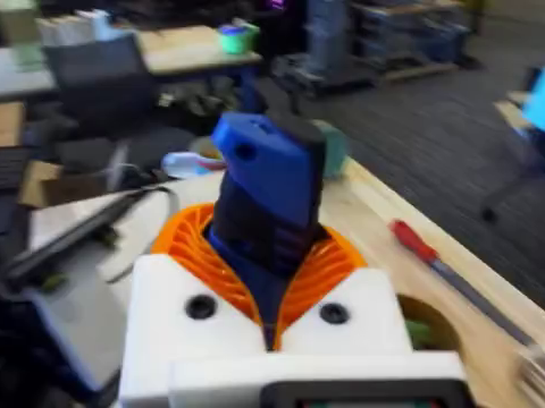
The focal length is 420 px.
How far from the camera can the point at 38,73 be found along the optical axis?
2.19m

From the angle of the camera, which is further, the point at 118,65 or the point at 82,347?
the point at 118,65

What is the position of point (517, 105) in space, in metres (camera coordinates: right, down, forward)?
(1.765, -0.711, 3.021)

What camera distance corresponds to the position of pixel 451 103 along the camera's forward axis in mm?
3906

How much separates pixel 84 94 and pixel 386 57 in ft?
11.27

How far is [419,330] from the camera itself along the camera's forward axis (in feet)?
1.77

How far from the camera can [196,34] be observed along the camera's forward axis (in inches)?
112.38

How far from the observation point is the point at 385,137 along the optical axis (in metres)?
3.31

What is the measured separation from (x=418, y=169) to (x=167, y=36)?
6.397 ft

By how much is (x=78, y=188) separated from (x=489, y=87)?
4.33 meters

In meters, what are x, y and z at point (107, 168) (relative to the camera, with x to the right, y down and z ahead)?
(-0.513, -0.111, 1.277)

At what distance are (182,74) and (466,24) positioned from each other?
16.662ft

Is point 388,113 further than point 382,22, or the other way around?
point 382,22

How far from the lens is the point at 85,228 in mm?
342

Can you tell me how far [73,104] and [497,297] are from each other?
76.82 inches

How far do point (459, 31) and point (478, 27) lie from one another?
7.252ft

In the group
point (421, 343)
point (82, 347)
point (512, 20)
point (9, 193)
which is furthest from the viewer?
point (512, 20)

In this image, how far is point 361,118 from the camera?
3.65m

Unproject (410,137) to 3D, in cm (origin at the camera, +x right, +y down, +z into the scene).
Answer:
(109.1, -52.8, 330.7)

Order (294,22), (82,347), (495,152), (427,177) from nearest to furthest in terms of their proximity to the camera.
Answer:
(82,347) → (427,177) → (495,152) → (294,22)

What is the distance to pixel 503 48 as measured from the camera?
5.52 meters

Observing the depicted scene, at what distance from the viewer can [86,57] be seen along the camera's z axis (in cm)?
201.2

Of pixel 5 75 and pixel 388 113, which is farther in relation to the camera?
pixel 388 113
